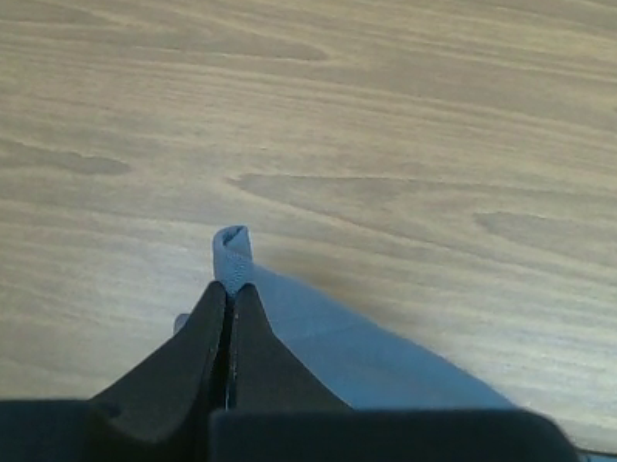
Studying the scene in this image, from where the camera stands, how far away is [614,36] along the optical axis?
1.060ft

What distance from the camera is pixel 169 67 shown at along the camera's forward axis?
306 millimetres

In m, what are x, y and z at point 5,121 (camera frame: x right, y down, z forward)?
(-0.156, -0.057, 0.298)

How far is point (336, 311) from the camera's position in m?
0.297

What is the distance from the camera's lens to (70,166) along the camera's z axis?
0.297 meters

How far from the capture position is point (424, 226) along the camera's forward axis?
1.001 feet

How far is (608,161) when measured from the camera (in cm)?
31.5

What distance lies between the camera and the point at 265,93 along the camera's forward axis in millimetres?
308

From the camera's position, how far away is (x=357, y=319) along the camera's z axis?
297 millimetres

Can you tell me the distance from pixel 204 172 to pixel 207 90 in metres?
0.043

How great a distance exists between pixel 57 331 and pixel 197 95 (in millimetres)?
137

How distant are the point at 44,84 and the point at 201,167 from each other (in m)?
0.094

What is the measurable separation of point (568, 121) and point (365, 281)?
0.434ft

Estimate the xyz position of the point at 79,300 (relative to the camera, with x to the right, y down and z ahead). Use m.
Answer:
(-0.113, 0.034, 0.290)

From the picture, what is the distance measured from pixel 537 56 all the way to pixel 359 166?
10.9cm

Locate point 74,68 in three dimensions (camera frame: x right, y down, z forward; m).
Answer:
(-0.121, -0.084, 0.303)

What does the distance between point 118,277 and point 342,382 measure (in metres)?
0.120

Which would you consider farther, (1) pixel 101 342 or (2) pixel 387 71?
(2) pixel 387 71

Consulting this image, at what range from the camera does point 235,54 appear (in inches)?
12.18
